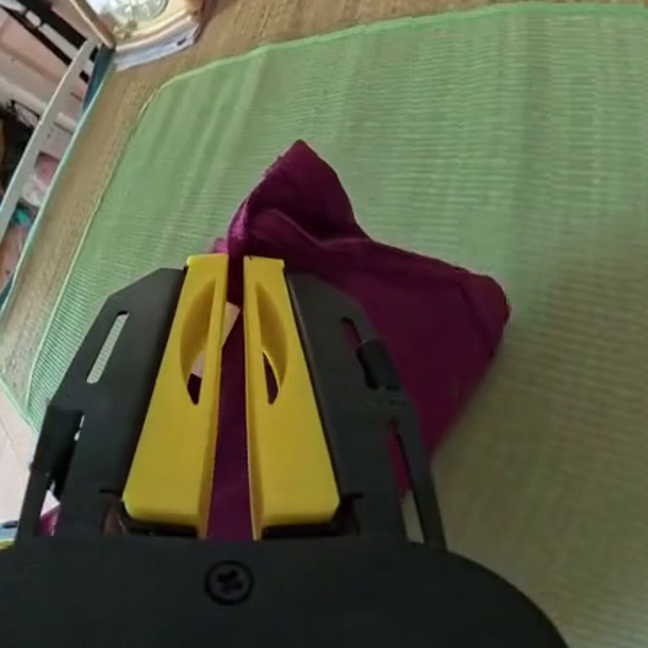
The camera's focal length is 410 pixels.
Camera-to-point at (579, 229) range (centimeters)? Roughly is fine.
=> 26 cm
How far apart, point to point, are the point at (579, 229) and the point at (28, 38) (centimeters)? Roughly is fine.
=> 156 cm
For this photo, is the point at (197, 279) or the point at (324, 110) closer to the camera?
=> the point at (197, 279)
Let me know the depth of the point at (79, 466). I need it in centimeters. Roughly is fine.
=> 6 cm
